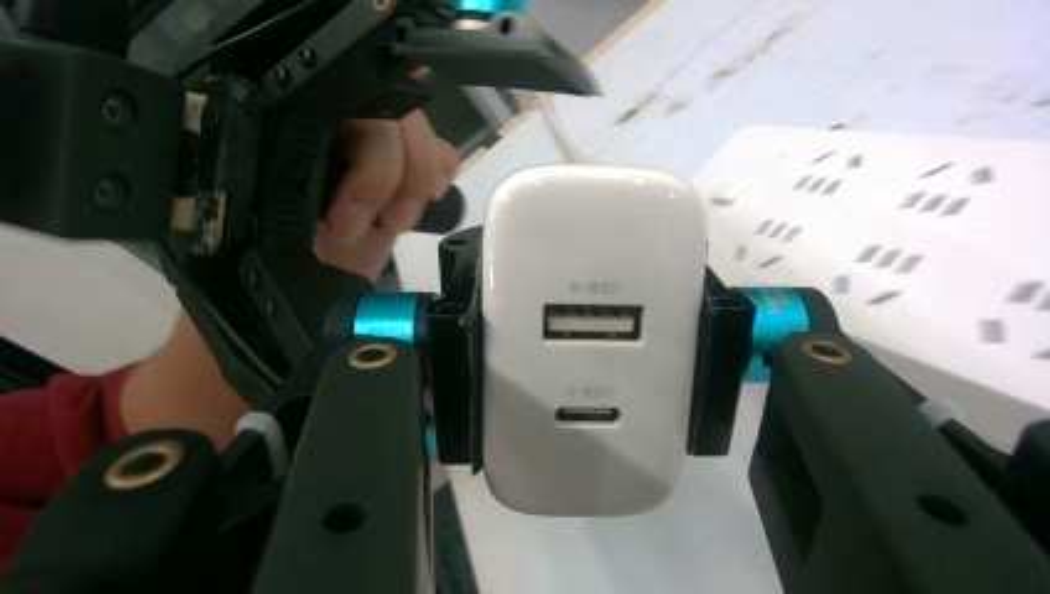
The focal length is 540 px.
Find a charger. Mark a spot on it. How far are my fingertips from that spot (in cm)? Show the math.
Where the fingertips would meet: at (566, 327), depth ≈ 11.2 cm
Charger: at (590, 337), depth ≈ 9.0 cm
Forward = object depth - fingertip depth = 9.0 - 11.2 = -2.2 cm
Right of the fingertips ≈ 0.2 cm
Down from the fingertips ≈ 0.0 cm
Distance = √(forward² + right² + down²) = √((-2.2)² + 0.2² + 0.0²) = 2.2 cm
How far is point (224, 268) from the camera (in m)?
0.151
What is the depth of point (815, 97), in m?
0.291
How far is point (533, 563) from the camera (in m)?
0.209
